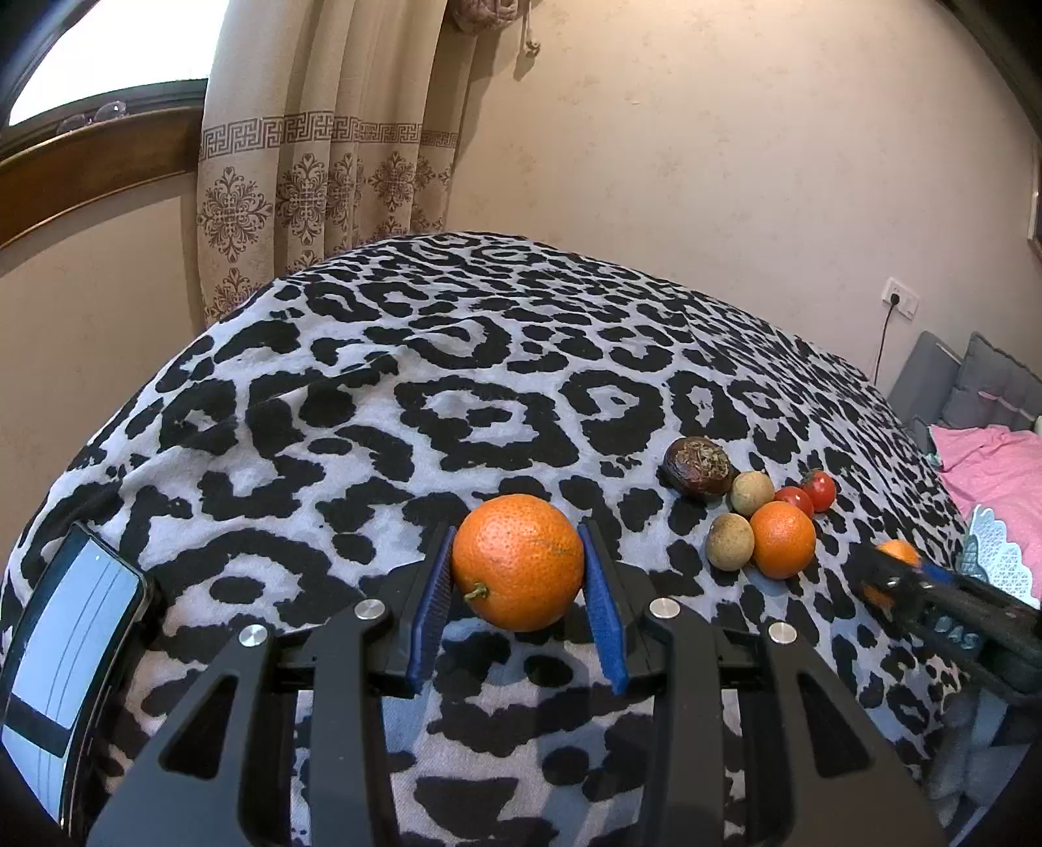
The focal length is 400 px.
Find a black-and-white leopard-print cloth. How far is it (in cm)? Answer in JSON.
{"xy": [399, 384], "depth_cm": 21.4}
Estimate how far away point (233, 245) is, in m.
0.435
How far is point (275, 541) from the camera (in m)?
0.130
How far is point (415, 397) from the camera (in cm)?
21.2
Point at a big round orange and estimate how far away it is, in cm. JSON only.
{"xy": [783, 533], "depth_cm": 15.1}
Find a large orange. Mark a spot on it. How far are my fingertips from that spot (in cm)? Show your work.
Where the fingertips would meet: at (515, 534), depth ~ 13.1 cm
Large orange: at (515, 548), depth ~ 9.6 cm
Forward = object depth - fingertip depth = 9.6 - 13.1 = -3.5 cm
Right of the fingertips ~ 0.0 cm
Down from the fingertips ~ -0.6 cm
Straight-line distance = sqrt(forward**2 + right**2 + down**2) = sqrt((-3.5)**2 + 0.0**2 + (-0.6)**2) = 3.6 cm
